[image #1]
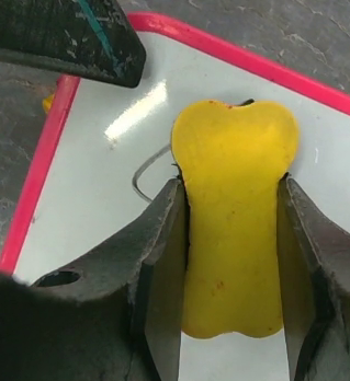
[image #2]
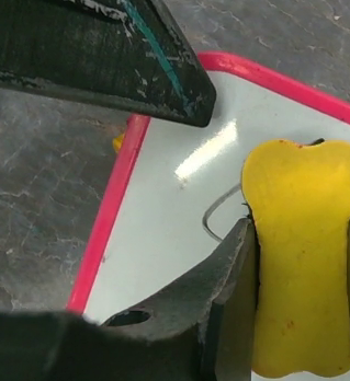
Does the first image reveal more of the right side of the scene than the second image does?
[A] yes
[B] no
A
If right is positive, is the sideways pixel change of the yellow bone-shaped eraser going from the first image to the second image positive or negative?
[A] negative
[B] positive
B
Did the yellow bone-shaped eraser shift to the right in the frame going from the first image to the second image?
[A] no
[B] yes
B
